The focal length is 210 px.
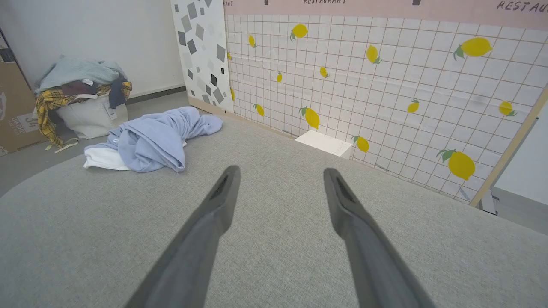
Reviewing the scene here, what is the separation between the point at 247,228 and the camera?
0.272 meters

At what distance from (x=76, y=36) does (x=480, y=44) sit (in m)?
2.073

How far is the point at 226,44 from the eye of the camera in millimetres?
1163

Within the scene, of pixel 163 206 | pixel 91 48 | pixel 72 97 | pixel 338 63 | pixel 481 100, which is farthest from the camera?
pixel 91 48

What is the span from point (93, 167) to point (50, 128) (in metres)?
1.137

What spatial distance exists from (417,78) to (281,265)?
75.6 centimetres

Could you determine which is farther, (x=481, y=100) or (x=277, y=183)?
(x=481, y=100)

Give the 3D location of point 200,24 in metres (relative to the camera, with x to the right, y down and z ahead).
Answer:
(-0.438, -0.765, 1.227)

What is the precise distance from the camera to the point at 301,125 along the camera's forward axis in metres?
1.076

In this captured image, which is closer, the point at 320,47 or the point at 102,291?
the point at 102,291

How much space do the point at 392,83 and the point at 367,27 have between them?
0.214 metres

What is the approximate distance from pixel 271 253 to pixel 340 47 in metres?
0.810

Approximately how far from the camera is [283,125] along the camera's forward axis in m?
1.153

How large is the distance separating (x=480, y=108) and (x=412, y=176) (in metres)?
0.323

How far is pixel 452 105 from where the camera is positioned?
0.658 meters

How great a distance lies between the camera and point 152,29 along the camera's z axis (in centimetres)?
163.4

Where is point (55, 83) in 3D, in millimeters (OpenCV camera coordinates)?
(-1132, -363, 1033)

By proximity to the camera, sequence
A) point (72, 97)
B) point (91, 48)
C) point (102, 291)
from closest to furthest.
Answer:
point (102, 291) < point (72, 97) < point (91, 48)

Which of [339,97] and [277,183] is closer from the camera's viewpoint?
[277,183]

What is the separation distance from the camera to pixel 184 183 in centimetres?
34.6

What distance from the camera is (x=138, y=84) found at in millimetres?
1724

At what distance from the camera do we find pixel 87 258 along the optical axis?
24.4 centimetres

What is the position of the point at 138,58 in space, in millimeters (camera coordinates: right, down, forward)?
(-1077, -756, 1643)
